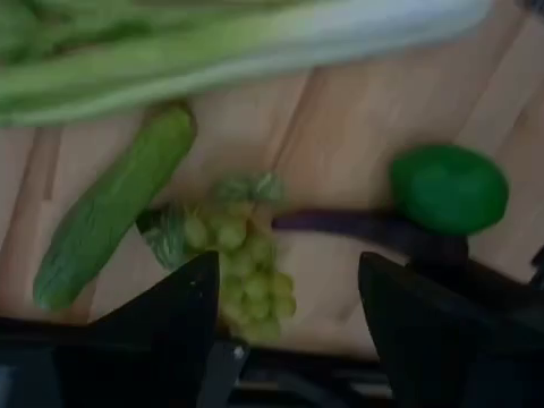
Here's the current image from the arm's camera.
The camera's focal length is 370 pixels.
- How long is the cucumber?
A: 41mm
B: 160mm
C: 81mm
D: 314mm
- B: 160mm
- Compared to 20mm, is the cucumber wider?
A: Yes
B: No
- A: Yes
- Which is at less depth: the cucumber or the green apple?
A: the cucumber
B: the green apple
- A: the cucumber
- Depth to the eggplant, please.
A: 134mm
B: 293mm
- B: 293mm
